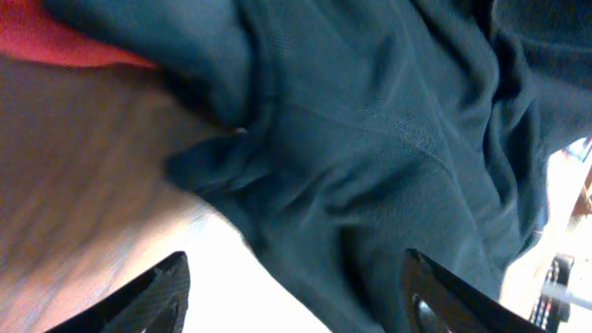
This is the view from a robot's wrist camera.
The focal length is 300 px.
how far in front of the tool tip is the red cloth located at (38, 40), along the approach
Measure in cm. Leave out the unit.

3.0

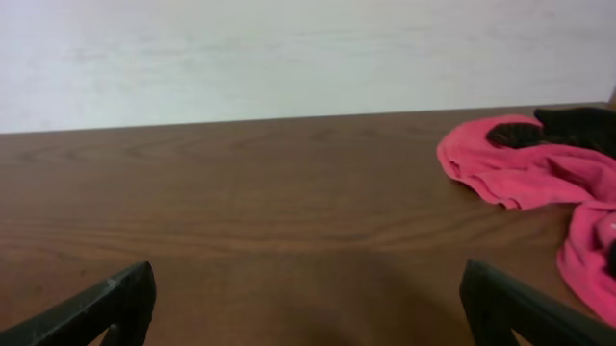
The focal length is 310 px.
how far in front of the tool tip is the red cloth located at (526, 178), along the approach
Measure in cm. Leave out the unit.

27.3

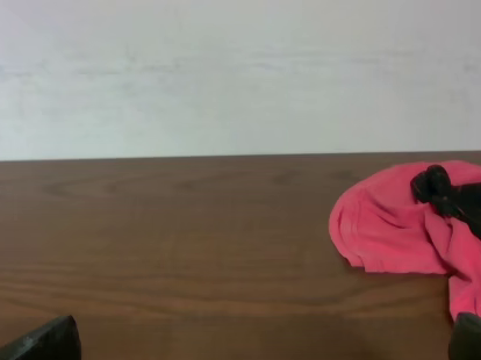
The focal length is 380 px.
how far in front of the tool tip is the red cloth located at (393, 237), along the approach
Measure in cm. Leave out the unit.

27.6

